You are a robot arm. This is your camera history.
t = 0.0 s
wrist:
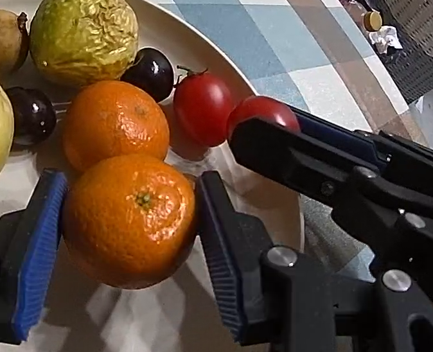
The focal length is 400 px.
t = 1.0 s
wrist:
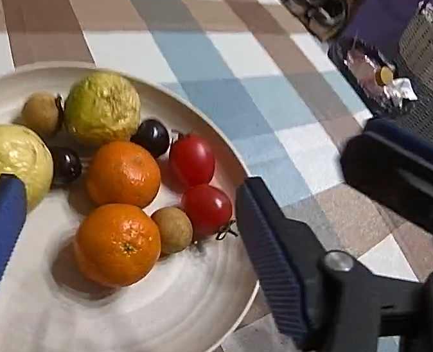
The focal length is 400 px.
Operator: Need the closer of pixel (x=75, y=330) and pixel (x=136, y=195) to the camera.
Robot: Pixel (x=75, y=330).
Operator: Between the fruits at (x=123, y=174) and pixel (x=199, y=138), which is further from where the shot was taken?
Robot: Pixel (x=199, y=138).
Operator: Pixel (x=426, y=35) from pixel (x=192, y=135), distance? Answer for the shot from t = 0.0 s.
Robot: About 38.7 in.
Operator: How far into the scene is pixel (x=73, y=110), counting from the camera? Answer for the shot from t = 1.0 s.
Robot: About 8.2 in.
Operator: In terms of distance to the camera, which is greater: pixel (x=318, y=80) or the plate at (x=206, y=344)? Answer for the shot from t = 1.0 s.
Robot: Pixel (x=318, y=80).
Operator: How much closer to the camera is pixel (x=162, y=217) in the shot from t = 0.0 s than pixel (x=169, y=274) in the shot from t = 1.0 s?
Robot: 4.5 in.
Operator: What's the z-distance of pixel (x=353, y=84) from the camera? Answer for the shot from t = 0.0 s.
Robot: About 12.6 in.
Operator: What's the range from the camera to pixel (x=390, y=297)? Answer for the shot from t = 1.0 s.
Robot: About 3.3 in.
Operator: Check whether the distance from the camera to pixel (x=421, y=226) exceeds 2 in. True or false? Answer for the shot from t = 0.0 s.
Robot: True.
